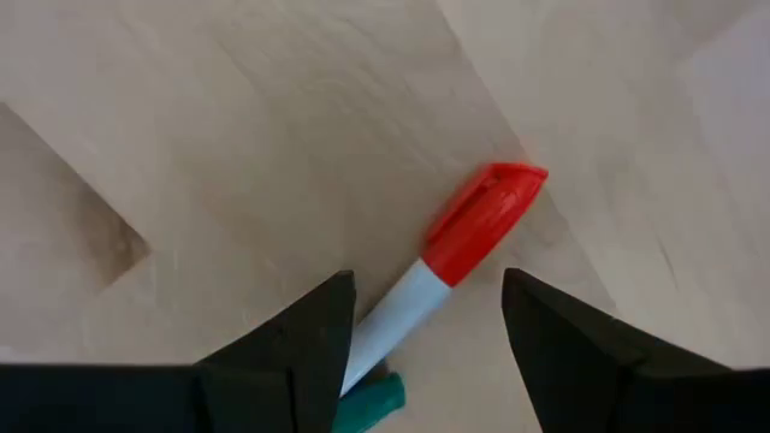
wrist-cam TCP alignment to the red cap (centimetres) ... right 1.4, up 2.6
